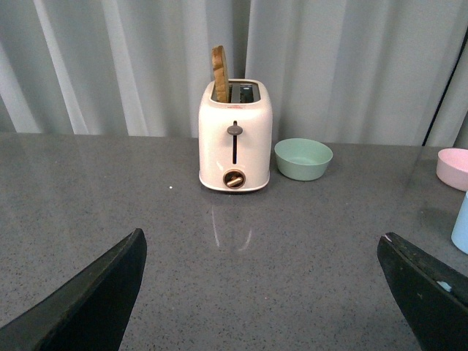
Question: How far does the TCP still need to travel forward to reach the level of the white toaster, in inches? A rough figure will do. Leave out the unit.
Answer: 14

